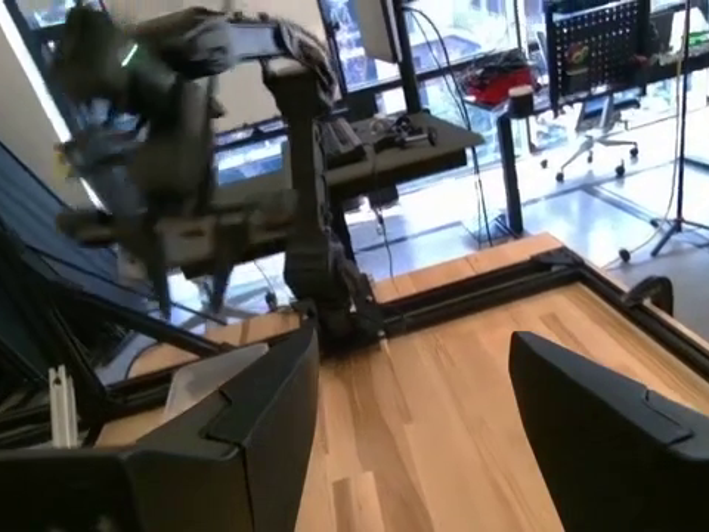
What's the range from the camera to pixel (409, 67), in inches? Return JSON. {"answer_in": 46.0}
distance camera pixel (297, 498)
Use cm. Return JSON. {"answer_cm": 8.8}
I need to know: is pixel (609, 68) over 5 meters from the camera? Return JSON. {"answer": false}
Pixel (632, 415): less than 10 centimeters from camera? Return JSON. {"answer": true}
